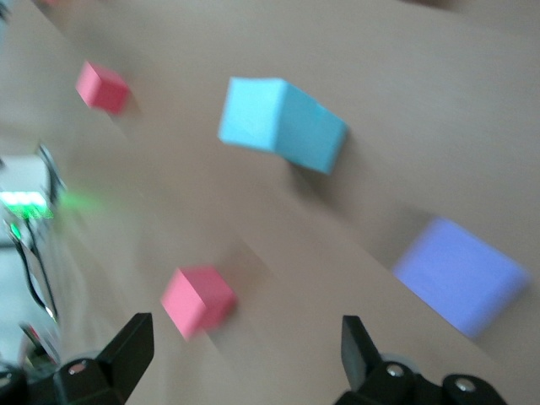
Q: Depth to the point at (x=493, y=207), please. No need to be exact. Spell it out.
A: two hundred eighty millimetres
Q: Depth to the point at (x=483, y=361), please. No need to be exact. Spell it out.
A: two hundred seventy-seven millimetres
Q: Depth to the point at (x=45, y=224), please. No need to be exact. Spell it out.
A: seven hundred ninety-six millimetres
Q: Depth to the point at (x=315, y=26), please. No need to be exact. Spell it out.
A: three hundred ninety-five millimetres
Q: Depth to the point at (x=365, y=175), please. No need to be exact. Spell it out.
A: three hundred forty-seven millimetres
